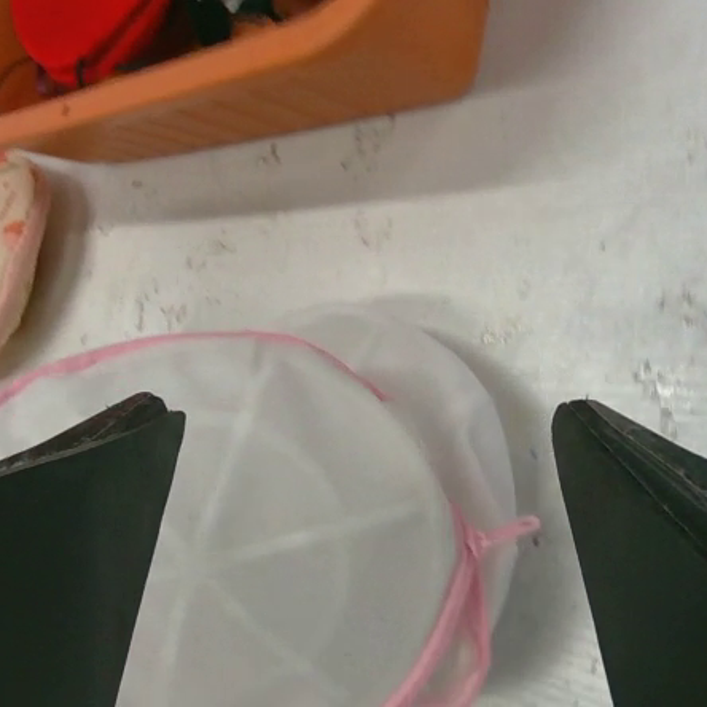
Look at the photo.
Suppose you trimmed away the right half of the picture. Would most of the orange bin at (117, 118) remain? Yes.
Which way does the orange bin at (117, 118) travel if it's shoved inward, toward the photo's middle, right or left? Right.
